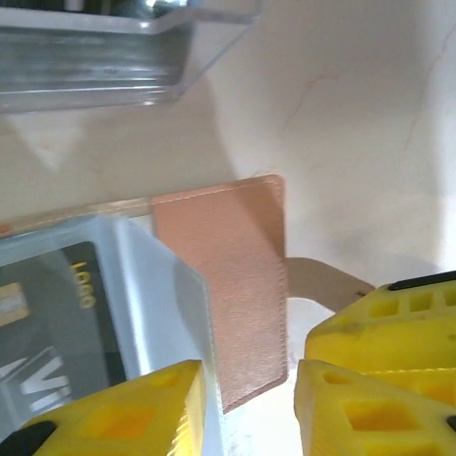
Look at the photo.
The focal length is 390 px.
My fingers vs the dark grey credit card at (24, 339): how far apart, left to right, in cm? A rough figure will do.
Should be 6 cm to the left.
